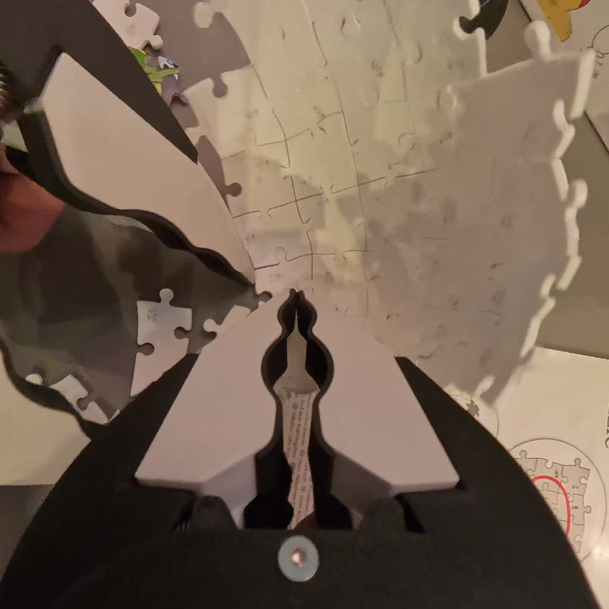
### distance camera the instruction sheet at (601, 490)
7 inches

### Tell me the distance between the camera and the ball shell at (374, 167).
5 inches

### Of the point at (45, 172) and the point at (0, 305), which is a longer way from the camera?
The point at (0, 305)

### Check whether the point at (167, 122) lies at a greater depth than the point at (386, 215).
No

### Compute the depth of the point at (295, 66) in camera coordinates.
5 inches

